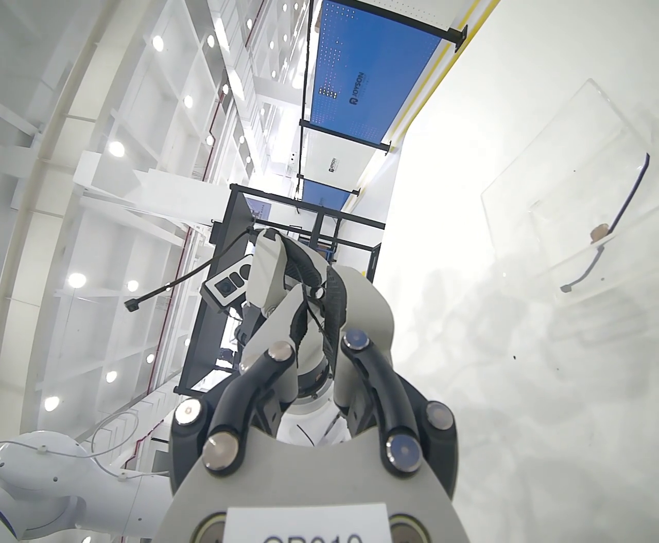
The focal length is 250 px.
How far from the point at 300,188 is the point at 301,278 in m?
5.38

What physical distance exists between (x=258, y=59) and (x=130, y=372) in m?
6.53

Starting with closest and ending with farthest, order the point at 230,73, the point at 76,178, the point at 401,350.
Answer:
the point at 401,350 < the point at 76,178 < the point at 230,73

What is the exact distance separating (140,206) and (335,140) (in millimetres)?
3005

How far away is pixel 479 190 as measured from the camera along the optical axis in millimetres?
262

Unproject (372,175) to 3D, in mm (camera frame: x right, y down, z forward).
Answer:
(865, -1835, 4280)

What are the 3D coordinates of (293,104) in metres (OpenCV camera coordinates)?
(-0.632, -3.631, 4.873)

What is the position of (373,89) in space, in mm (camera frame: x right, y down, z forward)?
(597, -2279, 2770)

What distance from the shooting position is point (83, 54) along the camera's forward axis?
2.38 metres

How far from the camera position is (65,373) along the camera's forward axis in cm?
296.4

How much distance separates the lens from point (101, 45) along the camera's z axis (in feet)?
8.18

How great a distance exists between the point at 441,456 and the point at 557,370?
0.464 feet

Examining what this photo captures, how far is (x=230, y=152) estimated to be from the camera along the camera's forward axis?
16.853ft

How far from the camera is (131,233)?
3.64 meters

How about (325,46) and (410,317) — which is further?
(325,46)

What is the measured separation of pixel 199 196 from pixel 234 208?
2.97 metres

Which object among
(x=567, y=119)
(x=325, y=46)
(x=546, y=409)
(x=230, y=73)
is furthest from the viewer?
(x=230, y=73)

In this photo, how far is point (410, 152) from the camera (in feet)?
1.75

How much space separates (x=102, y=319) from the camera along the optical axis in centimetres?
343.4

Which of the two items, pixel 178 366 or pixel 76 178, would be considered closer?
pixel 76 178

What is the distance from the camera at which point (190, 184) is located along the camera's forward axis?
3.35m

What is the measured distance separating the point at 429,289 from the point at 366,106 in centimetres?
357.8

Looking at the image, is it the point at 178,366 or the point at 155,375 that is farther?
the point at 178,366
